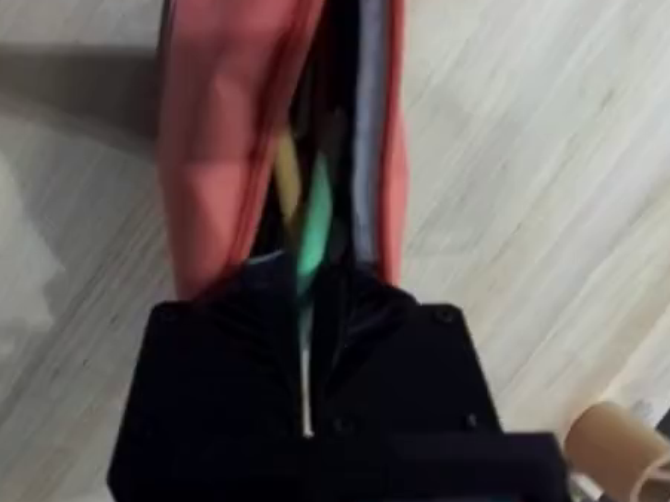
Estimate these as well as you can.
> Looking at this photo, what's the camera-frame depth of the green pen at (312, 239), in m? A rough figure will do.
0.20
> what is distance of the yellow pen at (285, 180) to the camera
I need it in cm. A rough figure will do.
20
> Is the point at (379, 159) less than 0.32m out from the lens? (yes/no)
Yes
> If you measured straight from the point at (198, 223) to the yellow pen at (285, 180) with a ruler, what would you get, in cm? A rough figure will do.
4
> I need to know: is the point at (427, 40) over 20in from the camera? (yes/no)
No
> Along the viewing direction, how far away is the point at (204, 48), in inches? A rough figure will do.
7
